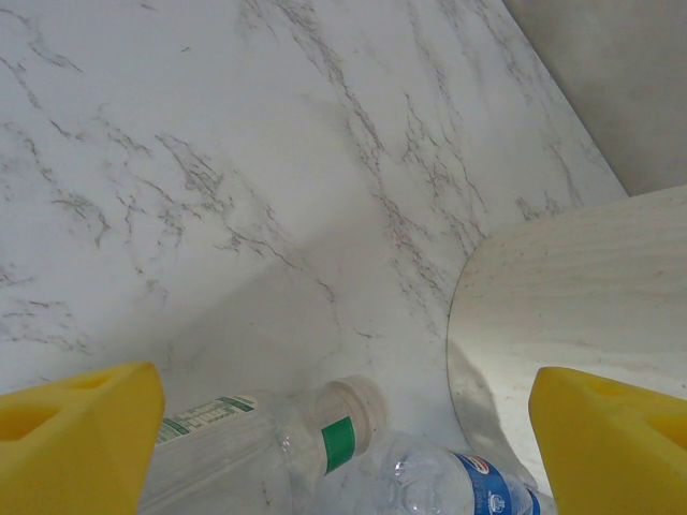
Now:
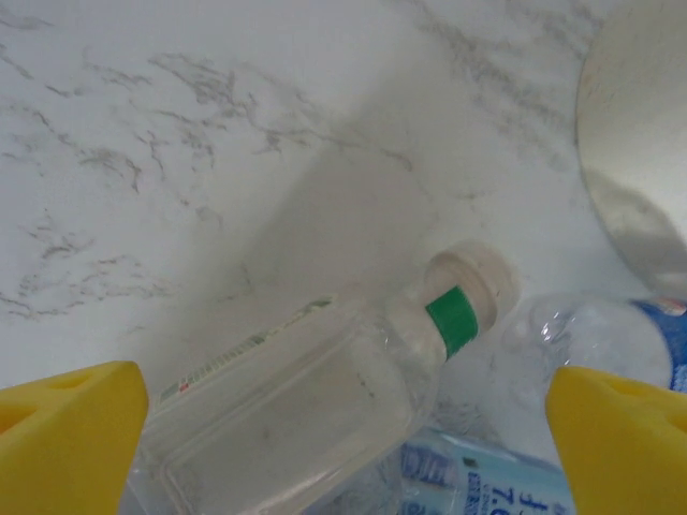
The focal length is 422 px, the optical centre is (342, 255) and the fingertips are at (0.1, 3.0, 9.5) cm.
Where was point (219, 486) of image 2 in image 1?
out of view
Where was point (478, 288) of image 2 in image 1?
[360, 419]
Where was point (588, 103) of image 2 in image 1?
[464, 292]
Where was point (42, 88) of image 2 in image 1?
[45, 120]
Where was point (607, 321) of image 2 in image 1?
[441, 469]
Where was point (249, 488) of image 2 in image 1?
out of view
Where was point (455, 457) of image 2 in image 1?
out of view
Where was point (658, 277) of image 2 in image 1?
[475, 437]
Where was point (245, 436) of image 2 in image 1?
out of view
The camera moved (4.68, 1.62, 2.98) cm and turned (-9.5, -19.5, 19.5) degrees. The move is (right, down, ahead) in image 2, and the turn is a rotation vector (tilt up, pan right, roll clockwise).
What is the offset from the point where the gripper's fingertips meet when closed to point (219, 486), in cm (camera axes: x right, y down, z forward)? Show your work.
In image 1: out of view, so can't triangulate
Depth: about 12.3 cm
Right of the camera = (x - centre x) * depth / focal length = (219 - 342) * 12.3 / 422 = -3.6 cm
Down from the camera = (y - centre y) * depth / focal length = (486 - 255) * 12.3 / 422 = 6.7 cm
From the fingertips = (right, down, depth) - fingertips = (-3.6, 6.7, 12.3) - (0.1, 3.0, 9.5) = (-3.7, 3.7, 2.8) cm
Between the fingers? no
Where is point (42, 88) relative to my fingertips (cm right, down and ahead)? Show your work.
In image 1: (45, 120)
Lens distortion: small
With the camera's turn undone = (45, 120) rotated by (9.5, 19.5, -19.5) degrees = (180, 143)
Parallax in x = 180 - 42 = 138 px
Pixels from centre = 180 - 342 = -162 px
Depth = (focal length * move right - pixels from centre * move ahead) / parallax = (422 * 4.68 - (-162) * 2.98) / 138 = (1974.96 - (-482.76)) / 138 = 2457.72 / 138 = 17.8 cm
Right of the camera: about -12.8 cm
Down from the camera: about -7.2 cm
From the fingertips = (right, down, depth) - fingertips = (-12.8, -7.2, 17.8) - (0.1, 3.0, 9.5) = (-12.9, -10.2, 8.3) cm
Between the fingers? no
